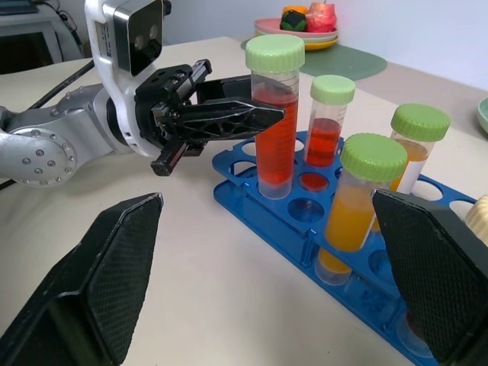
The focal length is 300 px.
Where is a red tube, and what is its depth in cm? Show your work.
Pixel: (274, 130)
Opposite edges: (275, 35), (275, 197)
Apparent size = 197 - 35 = 162 px
Physical size: about 11.8 cm
Distance = focal length * physical size / apparent size = 300 * 11.8 / 162 = 21.9 cm
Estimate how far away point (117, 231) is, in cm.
7.0
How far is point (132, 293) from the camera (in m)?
0.074
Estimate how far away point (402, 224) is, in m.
0.083
